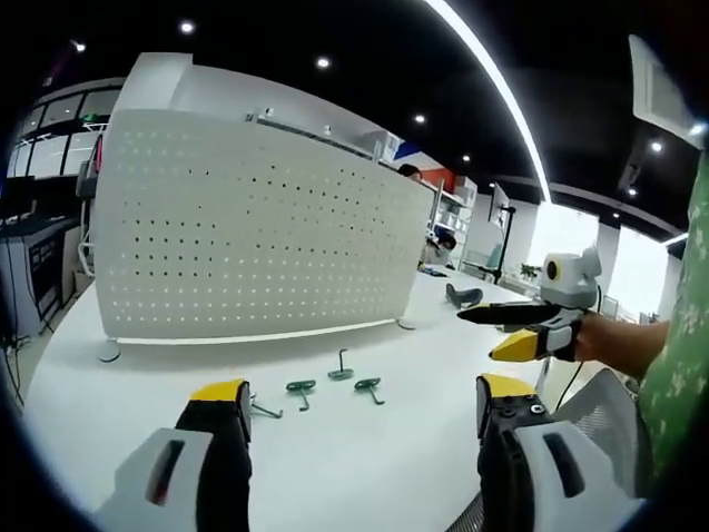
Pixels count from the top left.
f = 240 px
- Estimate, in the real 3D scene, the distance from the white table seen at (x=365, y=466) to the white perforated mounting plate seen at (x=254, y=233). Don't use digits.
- thirty-six centimetres
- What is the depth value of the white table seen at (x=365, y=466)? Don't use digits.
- nineteen centimetres
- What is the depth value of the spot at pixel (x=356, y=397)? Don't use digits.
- thirty-one centimetres
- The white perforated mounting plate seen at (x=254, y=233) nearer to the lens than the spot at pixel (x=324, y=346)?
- yes
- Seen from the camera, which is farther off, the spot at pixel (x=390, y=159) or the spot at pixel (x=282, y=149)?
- the spot at pixel (x=390, y=159)
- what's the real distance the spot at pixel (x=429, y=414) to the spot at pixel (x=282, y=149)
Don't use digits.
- forty-seven centimetres
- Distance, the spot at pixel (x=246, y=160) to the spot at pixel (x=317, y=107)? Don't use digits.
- three hundred four centimetres
